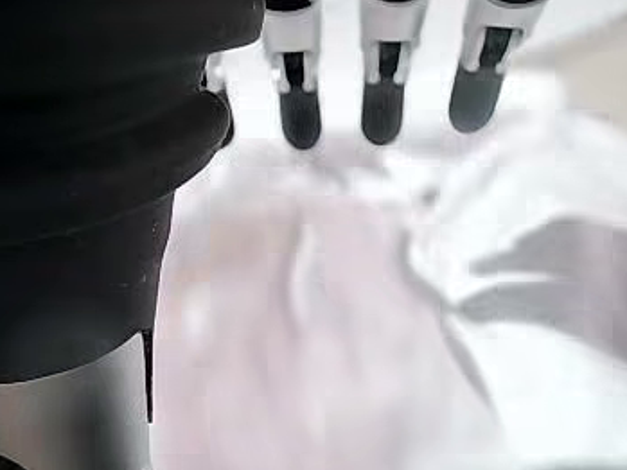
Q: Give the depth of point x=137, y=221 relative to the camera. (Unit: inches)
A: 2.5 in
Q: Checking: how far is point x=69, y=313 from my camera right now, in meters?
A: 0.062 m
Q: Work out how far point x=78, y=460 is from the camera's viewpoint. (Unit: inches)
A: 2.8 in
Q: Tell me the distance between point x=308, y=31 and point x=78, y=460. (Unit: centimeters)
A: 10.8 cm
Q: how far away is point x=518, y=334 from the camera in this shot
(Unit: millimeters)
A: 177 mm
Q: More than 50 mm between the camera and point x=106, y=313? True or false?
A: True
